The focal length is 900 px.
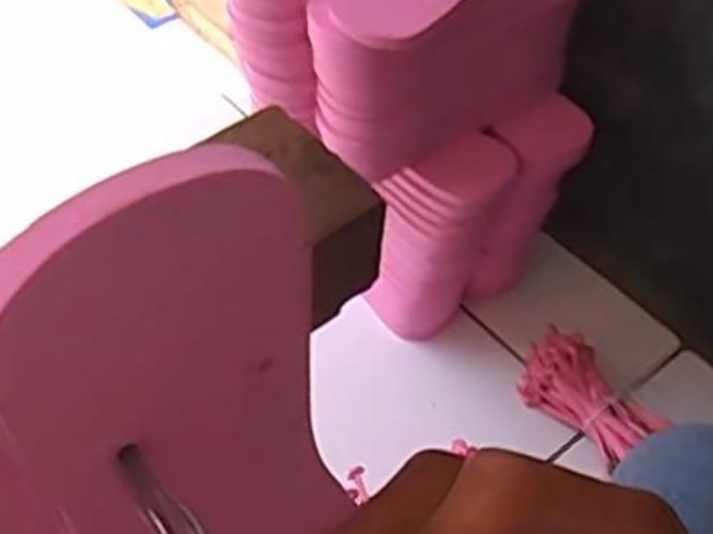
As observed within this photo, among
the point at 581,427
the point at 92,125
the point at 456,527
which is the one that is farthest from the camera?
the point at 92,125

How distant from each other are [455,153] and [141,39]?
69.1 cm

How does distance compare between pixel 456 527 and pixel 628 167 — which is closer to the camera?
pixel 456 527

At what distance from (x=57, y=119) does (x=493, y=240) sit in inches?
30.87

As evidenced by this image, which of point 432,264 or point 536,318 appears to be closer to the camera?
point 432,264

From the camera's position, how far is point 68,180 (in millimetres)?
1312

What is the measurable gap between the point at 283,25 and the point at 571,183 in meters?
0.378

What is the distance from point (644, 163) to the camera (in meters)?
0.812

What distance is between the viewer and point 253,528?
0.745ft

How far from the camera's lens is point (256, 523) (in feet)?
0.747

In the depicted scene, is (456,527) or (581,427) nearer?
(456,527)

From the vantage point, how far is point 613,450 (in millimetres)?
772

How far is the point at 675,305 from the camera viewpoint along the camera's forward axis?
2.853 feet

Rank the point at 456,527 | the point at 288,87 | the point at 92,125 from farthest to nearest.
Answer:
the point at 92,125 > the point at 288,87 > the point at 456,527

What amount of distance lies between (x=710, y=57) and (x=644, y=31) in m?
0.062

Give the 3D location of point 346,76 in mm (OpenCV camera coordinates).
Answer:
(-7, -137, 648)

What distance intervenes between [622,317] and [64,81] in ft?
2.911

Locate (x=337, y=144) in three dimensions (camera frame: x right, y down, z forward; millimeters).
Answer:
(-15, -97, 715)

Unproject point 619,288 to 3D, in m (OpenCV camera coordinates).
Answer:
(0.271, 0.022, 0.925)

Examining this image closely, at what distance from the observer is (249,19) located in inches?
26.20

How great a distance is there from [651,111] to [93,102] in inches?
32.55

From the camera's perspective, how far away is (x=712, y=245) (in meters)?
0.794

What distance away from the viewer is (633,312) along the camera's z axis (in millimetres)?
913
